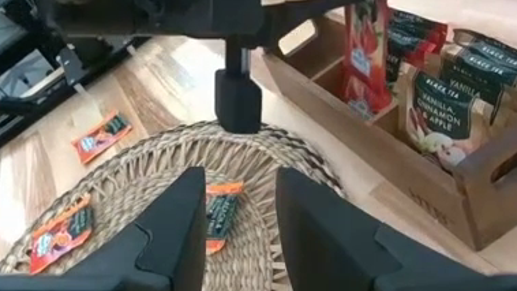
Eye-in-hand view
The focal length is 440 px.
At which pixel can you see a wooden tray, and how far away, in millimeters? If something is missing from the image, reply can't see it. <471, 179>, 220 mm
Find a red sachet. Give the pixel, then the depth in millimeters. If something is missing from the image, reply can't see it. <366, 49>, 314 mm
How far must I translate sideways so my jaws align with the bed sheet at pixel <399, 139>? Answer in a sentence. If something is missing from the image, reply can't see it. can't see it
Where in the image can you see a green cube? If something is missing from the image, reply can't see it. can't see it
